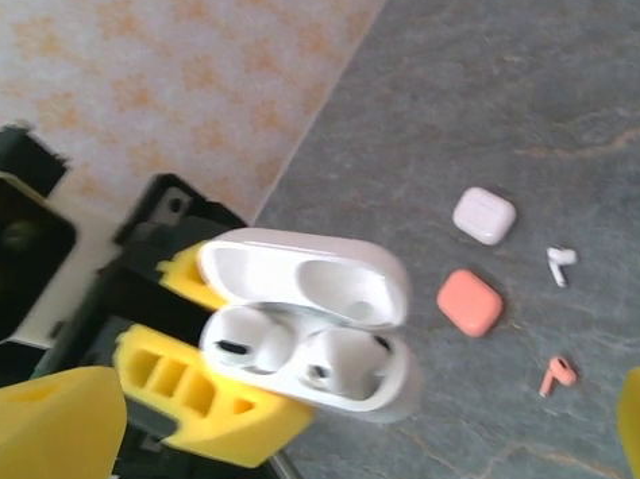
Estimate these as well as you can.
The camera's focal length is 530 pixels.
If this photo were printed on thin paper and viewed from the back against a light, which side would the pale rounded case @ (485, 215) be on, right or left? left
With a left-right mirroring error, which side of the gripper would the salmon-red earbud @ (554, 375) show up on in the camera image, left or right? left
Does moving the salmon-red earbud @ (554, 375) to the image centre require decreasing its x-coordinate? yes
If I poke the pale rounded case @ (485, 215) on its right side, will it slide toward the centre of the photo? yes
